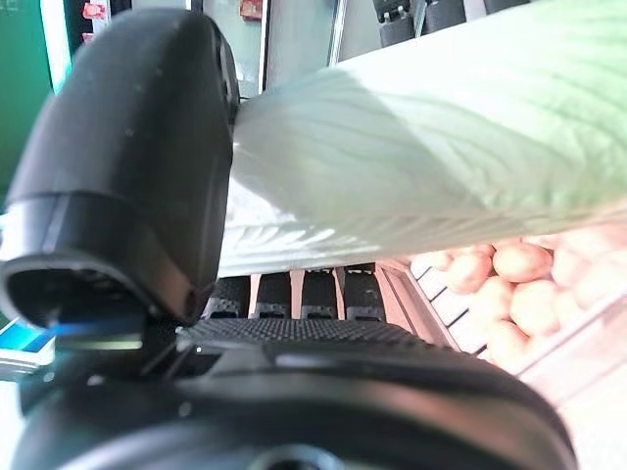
1. distance from camera to the surface at column 301, row 117? (in centimetres)
9.4 centimeters
2. Is the surface at column 249, row 151 less than 20 centimeters away from where the picture was taken? True or false?
true
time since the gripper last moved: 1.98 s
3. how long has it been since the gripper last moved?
1.98 s
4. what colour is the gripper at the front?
black
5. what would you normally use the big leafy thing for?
cooking and eating
6. Camera distance of the pale cabbage at column 421, row 146? (in centimetres)
8.9 centimeters
7. Which is further into the scene, the surface at column 416, row 103 or the surface at column 59, row 227?
the surface at column 416, row 103
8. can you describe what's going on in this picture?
a black gripper is up against a long, pale green leafy vegetable that looks like a napa cabbage. on the right there's a light-coloured bin full of roundish, pinkish-tan items. the right side is very bright and washed out.
